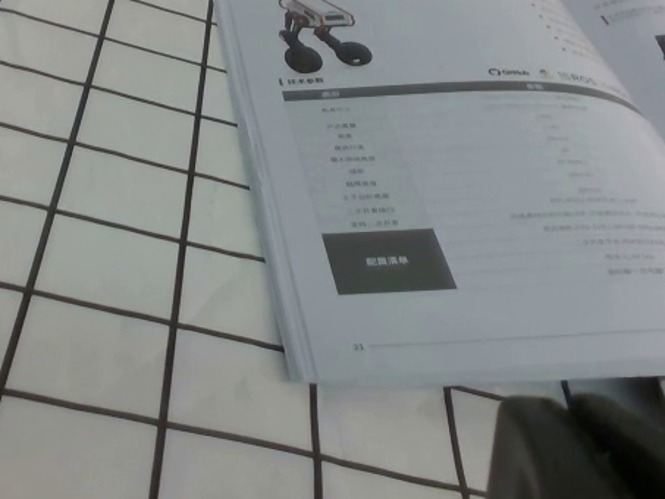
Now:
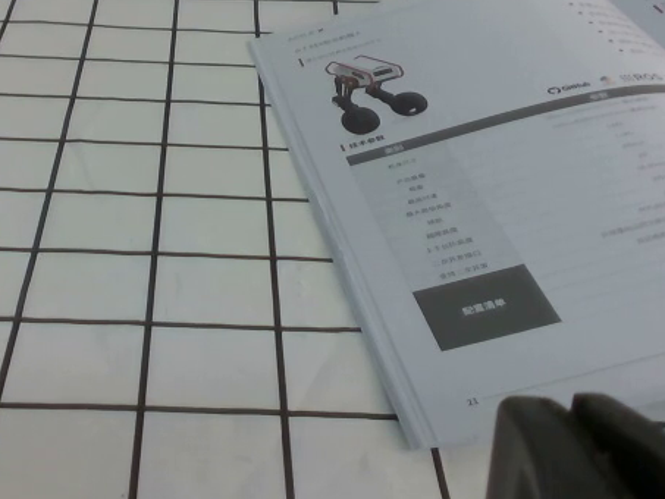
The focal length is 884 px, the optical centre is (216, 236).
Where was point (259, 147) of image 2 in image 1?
[197, 63]
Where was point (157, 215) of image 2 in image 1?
[81, 105]
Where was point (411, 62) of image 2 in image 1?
[364, 14]
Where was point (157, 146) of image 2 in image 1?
[94, 37]
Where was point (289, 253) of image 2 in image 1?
[208, 172]
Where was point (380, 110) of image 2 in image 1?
[325, 54]
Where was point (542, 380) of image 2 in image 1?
[428, 340]
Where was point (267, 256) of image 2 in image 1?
[186, 170]
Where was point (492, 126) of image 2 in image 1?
[429, 93]
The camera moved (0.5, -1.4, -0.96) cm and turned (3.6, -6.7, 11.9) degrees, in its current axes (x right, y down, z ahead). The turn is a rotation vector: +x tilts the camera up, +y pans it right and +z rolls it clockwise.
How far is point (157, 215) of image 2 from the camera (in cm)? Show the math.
Same point in image 1: (81, 105)
Lens distortion: small
Without the rotation = (81, 105) rotated by (-3.6, 6.7, -11.9) degrees = (167, 182)
Disparity in y = 182 - 215 = -33 px
Pixels from centre = 182 - 236 = -54 px
Depth = (focal length * move down - pixels from centre * move ahead) / disparity = (884 * (-1.4) - (-54) * (-0.96)) / (-33) = (-1237.6 - 51.84) / (-33) = -1289.44 / (-33) = 39.1 cm
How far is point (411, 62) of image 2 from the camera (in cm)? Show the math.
Same point in image 1: (364, 14)
Lens distortion: small
Without the rotation = (364, 14) rotated by (-3.6, 6.7, -11.9) degrees = (425, 31)
Disparity in y = 31 - 62 = -31 px
Pixels from centre = 31 - 236 = -205 px
Depth = (focal length * move down - pixels from centre * move ahead) / disparity = (884 * (-1.4) - (-205) * (-0.96)) / (-31) = (-1237.6 - 196.8) / (-31) = -1434.4 / (-31) = 46.3 cm
